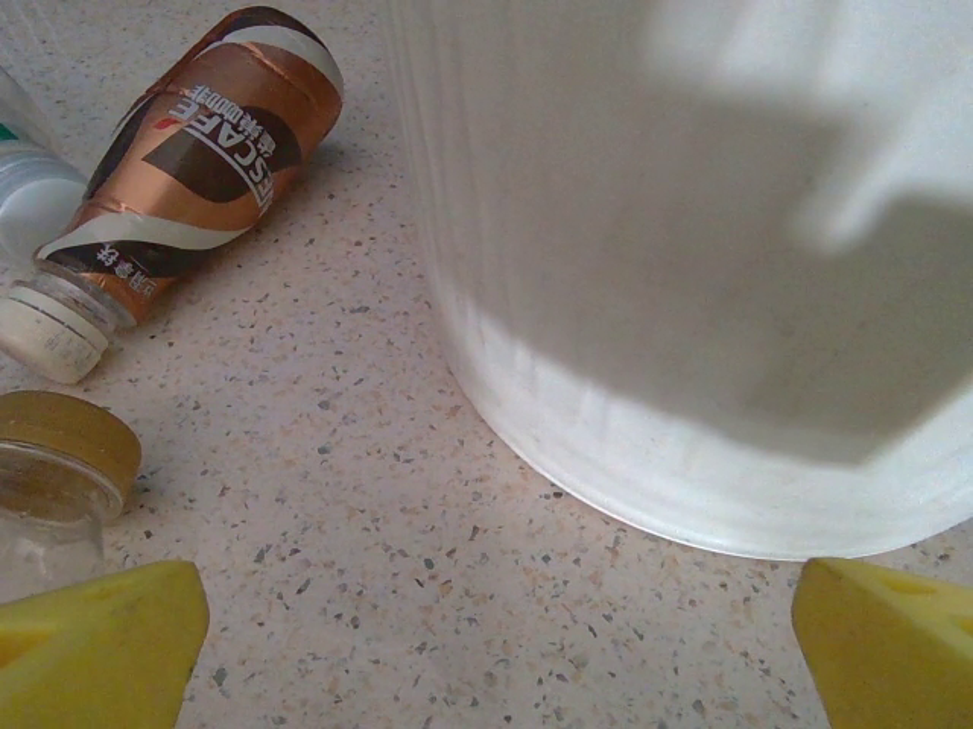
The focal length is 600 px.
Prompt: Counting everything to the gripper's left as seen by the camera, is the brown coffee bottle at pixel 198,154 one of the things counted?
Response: Yes

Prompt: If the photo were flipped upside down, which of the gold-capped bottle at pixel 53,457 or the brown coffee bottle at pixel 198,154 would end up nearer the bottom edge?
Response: The brown coffee bottle

